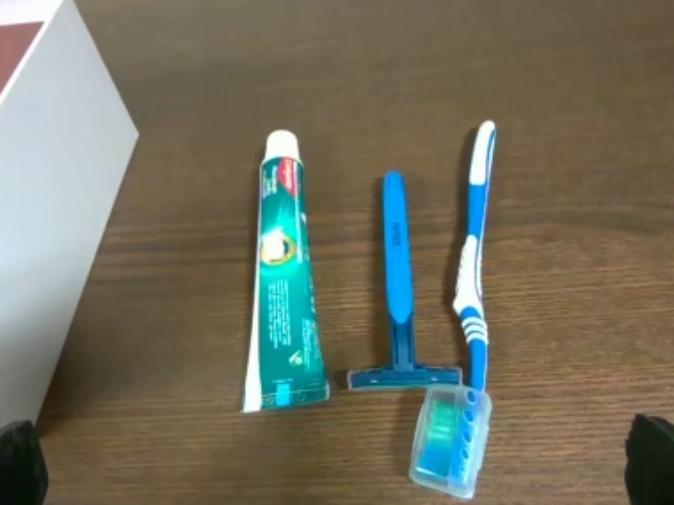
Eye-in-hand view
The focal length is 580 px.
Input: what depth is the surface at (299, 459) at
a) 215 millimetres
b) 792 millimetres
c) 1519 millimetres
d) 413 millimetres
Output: a
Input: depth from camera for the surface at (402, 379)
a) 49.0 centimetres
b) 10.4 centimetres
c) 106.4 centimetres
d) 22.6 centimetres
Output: d
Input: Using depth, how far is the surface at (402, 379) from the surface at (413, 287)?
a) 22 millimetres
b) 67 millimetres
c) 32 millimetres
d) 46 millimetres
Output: d
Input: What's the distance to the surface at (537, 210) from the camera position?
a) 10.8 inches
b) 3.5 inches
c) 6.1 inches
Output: a
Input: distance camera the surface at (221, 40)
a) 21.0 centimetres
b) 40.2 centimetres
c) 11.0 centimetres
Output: b
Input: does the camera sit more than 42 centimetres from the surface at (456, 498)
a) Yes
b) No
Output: b
